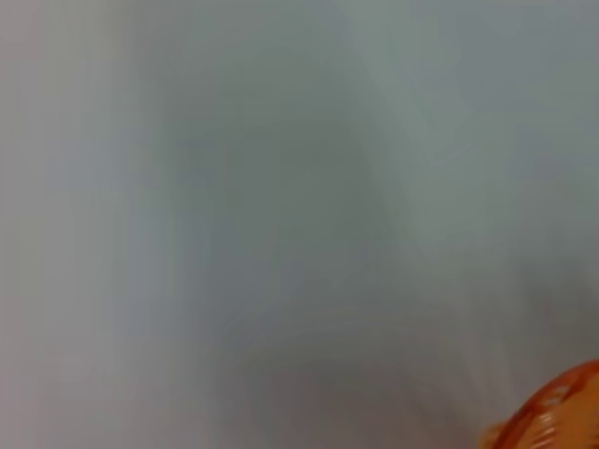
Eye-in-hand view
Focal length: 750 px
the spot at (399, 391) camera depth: 0.288m
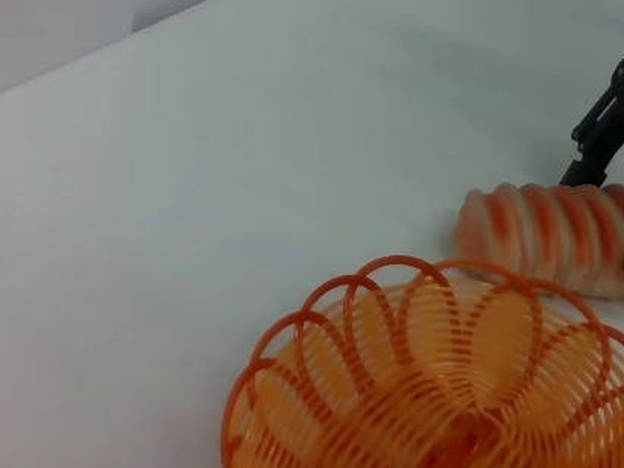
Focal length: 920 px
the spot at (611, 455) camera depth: 0.366m
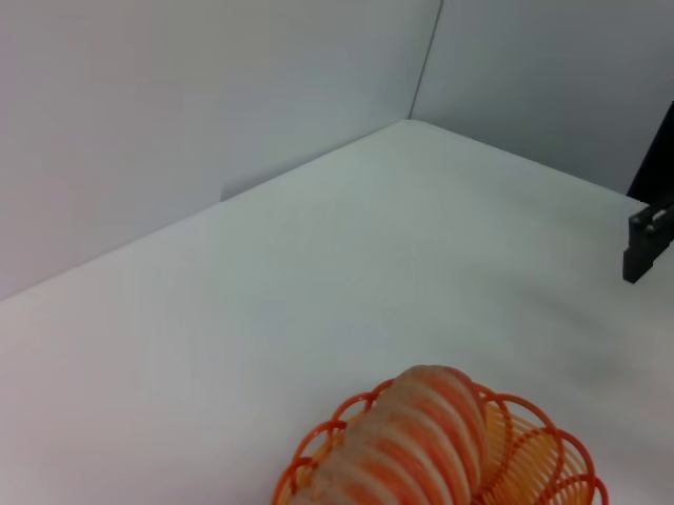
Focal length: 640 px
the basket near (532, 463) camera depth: 0.345m
